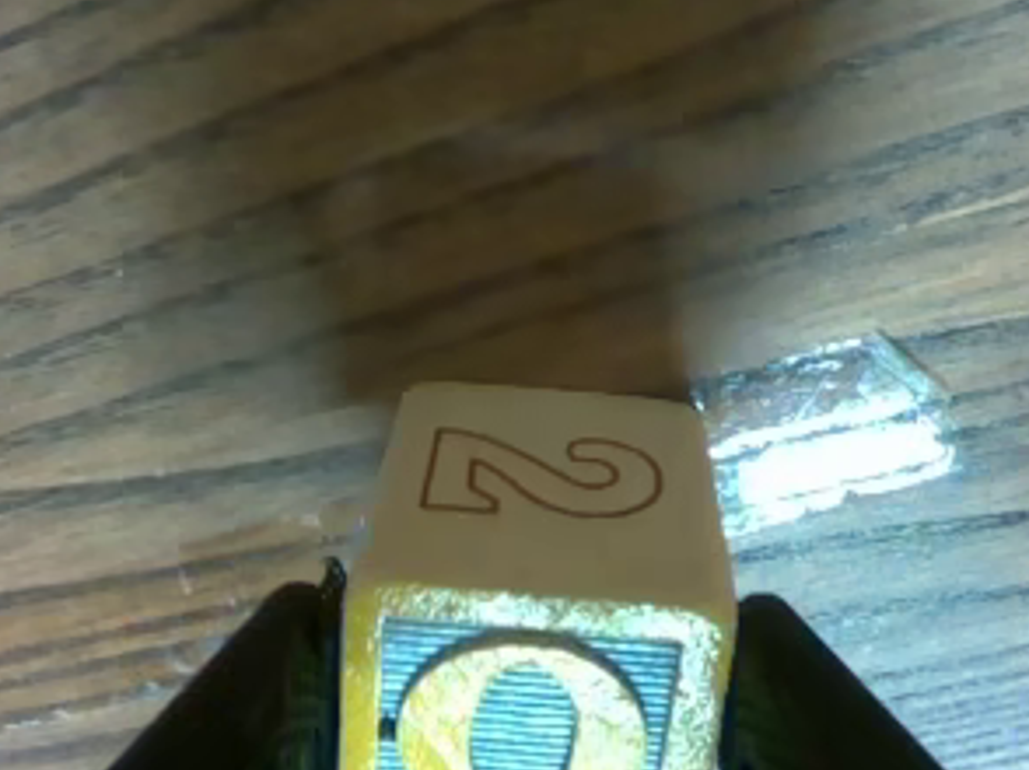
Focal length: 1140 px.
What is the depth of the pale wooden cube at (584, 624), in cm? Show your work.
Real span: about 3.0 cm
Endpoints: (344, 624), (733, 624)
Span in pixels = 733 - 344 = 389 px
Distance from the camera = focal length * real span / span in pixels = 1140 * 3.0 / 389 = 8.8 cm
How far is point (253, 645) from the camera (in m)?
0.080
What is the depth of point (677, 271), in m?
0.107
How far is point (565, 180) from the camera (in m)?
0.104
